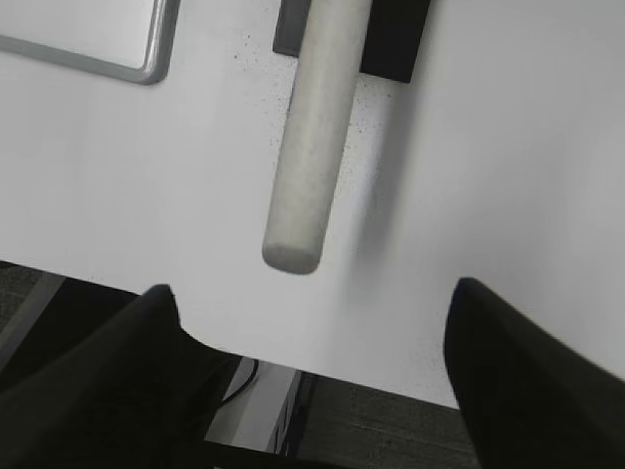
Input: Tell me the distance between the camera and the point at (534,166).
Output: Approximately 27.9 cm.
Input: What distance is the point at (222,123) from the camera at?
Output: Roughly 28.6 cm from the viewpoint.
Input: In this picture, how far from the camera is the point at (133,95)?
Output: About 28.6 cm.
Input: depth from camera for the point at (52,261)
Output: 31.5 cm from the camera.
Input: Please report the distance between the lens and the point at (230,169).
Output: 29.2 cm or so.
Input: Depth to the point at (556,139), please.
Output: 27.4 cm or so.
